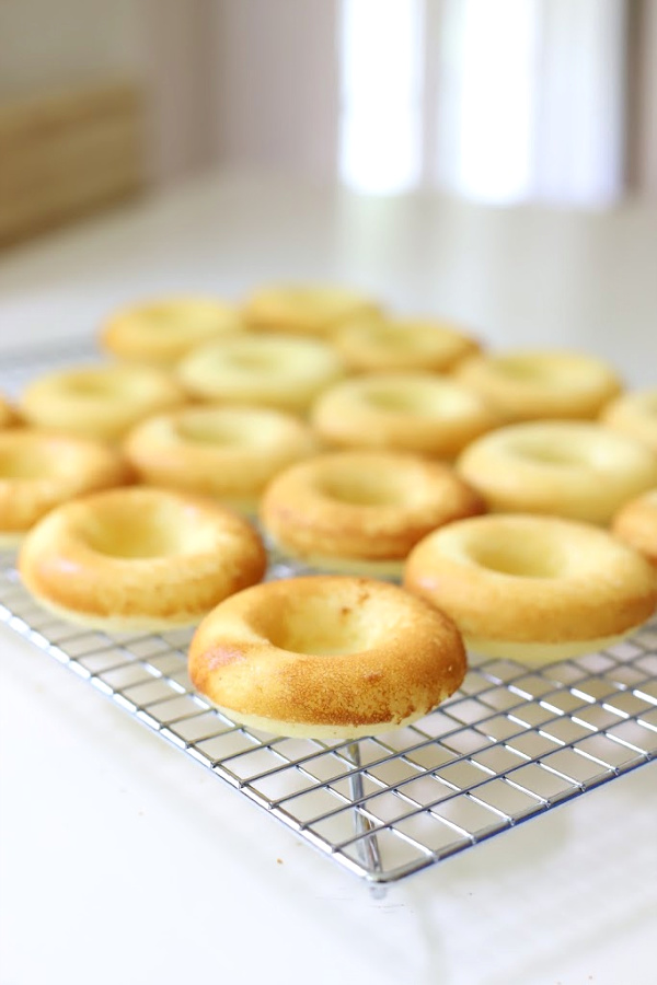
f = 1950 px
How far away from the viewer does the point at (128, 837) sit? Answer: Roughly 50.7 centimeters.
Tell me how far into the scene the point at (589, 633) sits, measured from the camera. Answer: Its depth is about 57.1 centimeters.
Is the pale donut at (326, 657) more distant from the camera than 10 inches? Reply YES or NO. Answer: YES
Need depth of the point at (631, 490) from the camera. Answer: Approximately 66.7 centimeters.
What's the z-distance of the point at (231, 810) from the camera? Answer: Maybe 52.1 centimeters.
